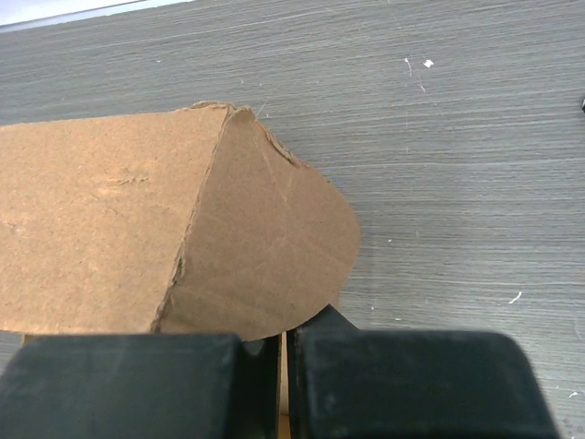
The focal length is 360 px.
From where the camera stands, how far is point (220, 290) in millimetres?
72

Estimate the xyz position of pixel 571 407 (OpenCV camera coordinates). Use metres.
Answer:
(0.195, 0.131, 0.252)

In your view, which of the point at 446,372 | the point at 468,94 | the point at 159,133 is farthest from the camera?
the point at 468,94

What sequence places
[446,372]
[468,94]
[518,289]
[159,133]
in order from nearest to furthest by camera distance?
1. [446,372]
2. [159,133]
3. [518,289]
4. [468,94]

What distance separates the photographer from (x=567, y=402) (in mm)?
253

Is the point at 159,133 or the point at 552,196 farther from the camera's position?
the point at 552,196

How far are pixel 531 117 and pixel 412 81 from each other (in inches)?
3.95

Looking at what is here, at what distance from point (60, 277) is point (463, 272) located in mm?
283

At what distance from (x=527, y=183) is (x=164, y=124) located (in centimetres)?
29.4

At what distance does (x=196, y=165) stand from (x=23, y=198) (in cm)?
4.3

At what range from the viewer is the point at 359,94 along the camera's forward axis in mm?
335

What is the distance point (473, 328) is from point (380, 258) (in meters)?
0.09

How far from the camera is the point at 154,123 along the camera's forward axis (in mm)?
87

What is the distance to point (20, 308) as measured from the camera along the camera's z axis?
6.8 cm

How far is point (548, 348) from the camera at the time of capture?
26.2cm

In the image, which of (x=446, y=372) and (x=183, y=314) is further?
(x=183, y=314)

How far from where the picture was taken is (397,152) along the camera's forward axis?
31.6cm

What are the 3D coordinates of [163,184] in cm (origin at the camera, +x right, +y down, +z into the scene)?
(-2.7, -0.7, 7.6)

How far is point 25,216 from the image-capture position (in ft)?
0.26

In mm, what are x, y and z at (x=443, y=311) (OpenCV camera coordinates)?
(119, 72, 284)

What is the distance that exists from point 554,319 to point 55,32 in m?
0.61

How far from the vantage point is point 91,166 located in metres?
0.08

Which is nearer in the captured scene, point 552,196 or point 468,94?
point 552,196
